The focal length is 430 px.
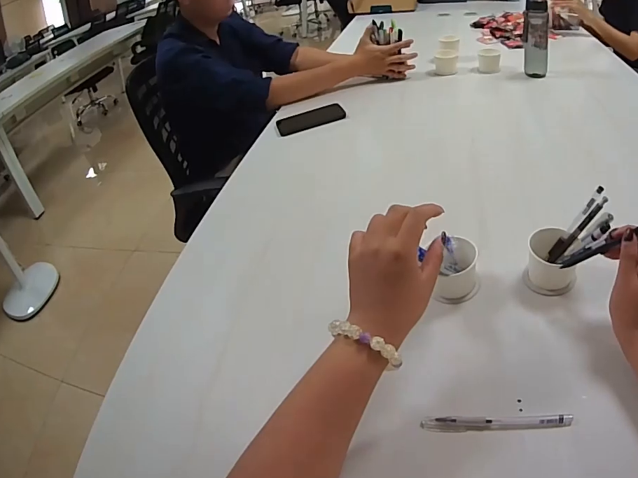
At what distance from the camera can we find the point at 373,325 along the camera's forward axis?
0.35m

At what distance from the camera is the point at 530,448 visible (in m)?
0.34

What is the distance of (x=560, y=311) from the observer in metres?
0.44

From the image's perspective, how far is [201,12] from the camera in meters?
1.00

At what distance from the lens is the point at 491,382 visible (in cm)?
40.0

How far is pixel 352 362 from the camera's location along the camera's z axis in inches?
13.43

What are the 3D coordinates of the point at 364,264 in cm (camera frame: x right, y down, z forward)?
(3.9, 2.2, 37.3)

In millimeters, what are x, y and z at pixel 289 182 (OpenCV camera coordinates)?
(-54, -99, 770)

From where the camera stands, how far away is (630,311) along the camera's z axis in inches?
13.16

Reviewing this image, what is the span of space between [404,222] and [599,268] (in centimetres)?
31.2

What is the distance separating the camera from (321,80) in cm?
106.4

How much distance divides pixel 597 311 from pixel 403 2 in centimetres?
173.8

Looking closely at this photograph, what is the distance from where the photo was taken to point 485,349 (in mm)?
430

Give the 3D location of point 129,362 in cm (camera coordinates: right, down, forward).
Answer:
(-25.8, 16.7, 51.7)
